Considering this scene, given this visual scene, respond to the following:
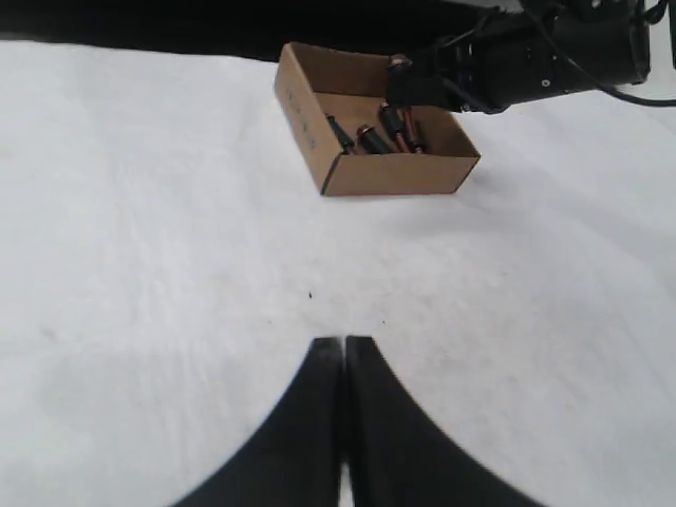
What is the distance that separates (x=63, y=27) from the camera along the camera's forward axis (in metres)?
0.48

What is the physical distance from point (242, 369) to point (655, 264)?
0.45 metres

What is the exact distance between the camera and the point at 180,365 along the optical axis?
0.30 m

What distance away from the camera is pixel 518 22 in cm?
38.1

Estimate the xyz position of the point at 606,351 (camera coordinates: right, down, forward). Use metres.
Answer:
(0.221, 0.099, 0.434)

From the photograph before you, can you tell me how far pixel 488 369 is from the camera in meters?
0.38

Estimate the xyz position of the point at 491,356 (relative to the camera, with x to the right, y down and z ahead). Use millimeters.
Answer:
(113, 93, 389)

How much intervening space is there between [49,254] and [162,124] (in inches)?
6.16

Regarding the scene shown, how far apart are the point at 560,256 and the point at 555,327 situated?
9.3 cm

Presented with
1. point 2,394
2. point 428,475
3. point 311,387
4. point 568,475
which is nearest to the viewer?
point 428,475

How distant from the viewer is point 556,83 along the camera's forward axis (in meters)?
0.38

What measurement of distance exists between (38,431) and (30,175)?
178mm

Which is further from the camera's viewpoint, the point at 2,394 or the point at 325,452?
the point at 2,394

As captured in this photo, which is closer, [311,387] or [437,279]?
[311,387]

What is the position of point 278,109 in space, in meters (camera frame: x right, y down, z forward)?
(-0.058, -0.118, 0.504)

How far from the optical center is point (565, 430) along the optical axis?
36.5 centimetres

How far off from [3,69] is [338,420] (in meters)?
0.45

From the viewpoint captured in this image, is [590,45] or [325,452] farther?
[590,45]

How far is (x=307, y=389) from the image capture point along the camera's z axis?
9.1 centimetres

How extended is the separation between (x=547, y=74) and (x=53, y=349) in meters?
0.36

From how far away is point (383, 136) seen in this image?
0.52 meters

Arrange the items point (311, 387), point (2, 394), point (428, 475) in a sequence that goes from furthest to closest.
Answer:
1. point (2, 394)
2. point (311, 387)
3. point (428, 475)

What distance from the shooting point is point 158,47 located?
0.51m
